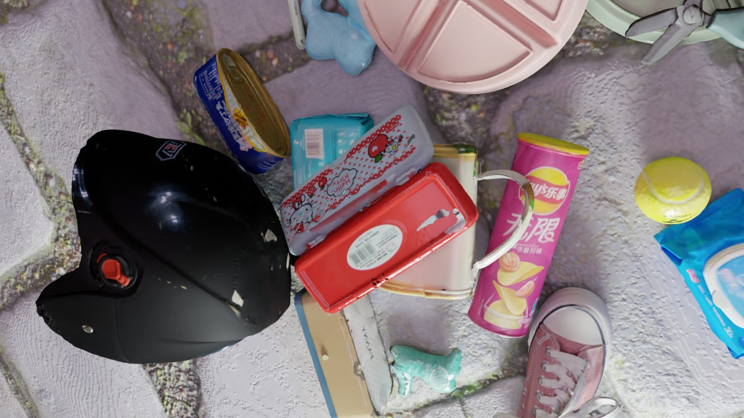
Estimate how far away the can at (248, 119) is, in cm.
63.8
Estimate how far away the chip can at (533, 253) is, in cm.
56.8
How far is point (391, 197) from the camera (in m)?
0.526
